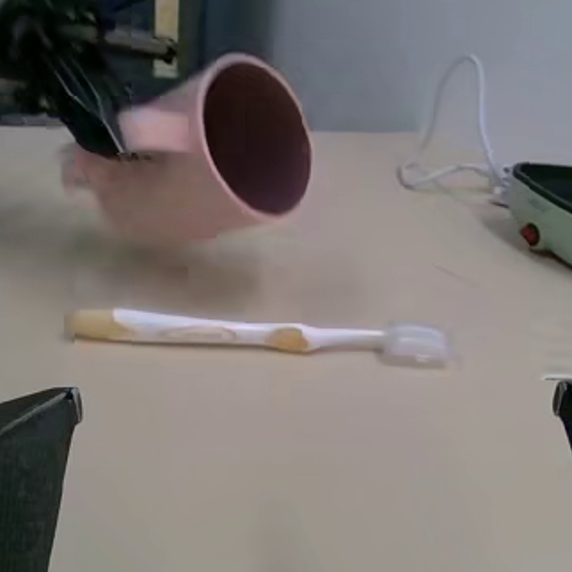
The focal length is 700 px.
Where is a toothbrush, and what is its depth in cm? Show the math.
Pixel: (258, 334)
Edges: (66, 325), (449, 348)
Apparent size = sqrt((449 - 66)^2 + (348 - 325)^2) = 384 px
Physical size: about 18.8 cm
Depth = focal length * physical size / apparent size = 700 * 18.8 / 384 = 34.3 cm
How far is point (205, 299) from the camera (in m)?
0.390
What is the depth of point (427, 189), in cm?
69.5
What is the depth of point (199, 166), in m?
0.314
